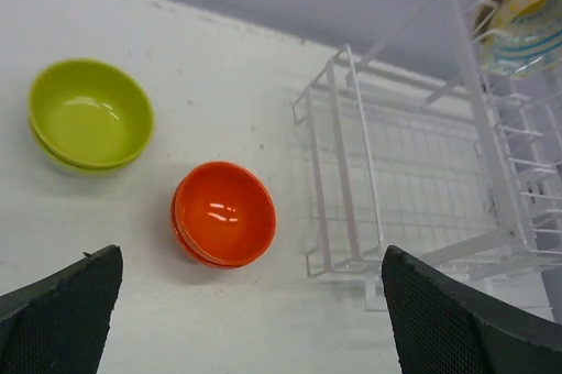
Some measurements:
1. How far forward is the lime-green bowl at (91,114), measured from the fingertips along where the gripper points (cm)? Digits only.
28.9
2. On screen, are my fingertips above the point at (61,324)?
yes
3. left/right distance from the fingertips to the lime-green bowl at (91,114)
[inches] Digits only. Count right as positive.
-7.0
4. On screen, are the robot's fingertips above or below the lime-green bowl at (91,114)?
below
